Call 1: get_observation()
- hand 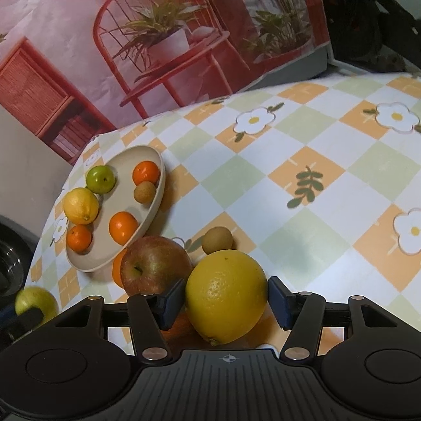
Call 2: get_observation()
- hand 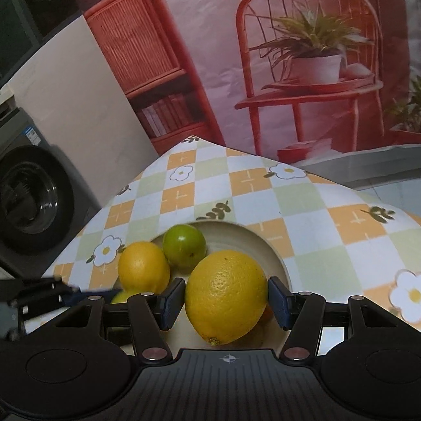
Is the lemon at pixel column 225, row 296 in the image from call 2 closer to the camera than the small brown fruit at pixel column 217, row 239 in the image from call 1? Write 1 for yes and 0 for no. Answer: 1
